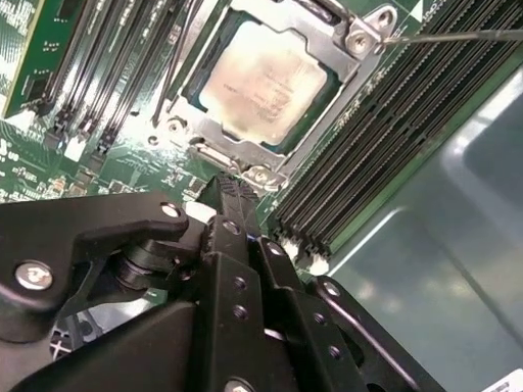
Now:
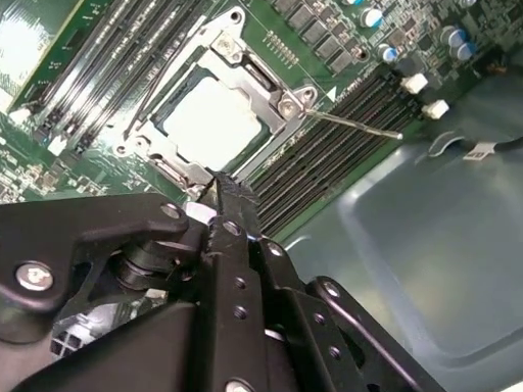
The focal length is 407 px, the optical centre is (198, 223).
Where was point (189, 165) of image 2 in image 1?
[240, 144]
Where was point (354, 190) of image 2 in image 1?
[462, 136]
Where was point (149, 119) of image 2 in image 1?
[181, 95]
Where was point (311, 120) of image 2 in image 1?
[392, 54]
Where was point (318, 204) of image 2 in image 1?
[412, 164]
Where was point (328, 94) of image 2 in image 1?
[412, 12]
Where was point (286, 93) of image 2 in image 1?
[354, 22]
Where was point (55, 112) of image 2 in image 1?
[66, 109]
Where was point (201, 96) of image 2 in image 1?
[242, 50]
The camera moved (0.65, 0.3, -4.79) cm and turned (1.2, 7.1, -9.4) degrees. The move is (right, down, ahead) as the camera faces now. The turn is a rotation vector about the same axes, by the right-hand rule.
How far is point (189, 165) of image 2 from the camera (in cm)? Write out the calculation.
Match in image 1: (240, 144)
Lens distortion: small
Corrected for the turn = (240, 144) rotated by (-1.2, -7.1, 9.4) degrees = (201, 157)
Disparity in x = 201 − 189 = 12 px
Pixels from centre = 201 − 198 = 3 px
Depth = (focal length × move right − pixels from centre × move ahead) ÷ disparity = (407 × 0.65 − 3 × (-4.79)) ÷ 12 = (264.55 − (-14.37)) ÷ 12 = 278.92 ÷ 12 = 23.2 cm
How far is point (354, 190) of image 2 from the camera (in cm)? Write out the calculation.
Match in image 1: (462, 136)
Lens distortion: small
Corrected for the turn = (462, 136) rotated by (-1.2, -7.1, 9.4) degrees = (404, 188)
Disparity in x = 404 − 354 = 50 px
Pixels from centre = 404 − 198 = 206 px
Depth = (focal length × move right − pixels from centre × move ahead) ÷ disparity = (407 × 0.65 − 206 × (-4.79)) ÷ 50 = (264.55 − (-986.74)) ÷ 50 = 1251.29 ÷ 50 = 25.0 cm
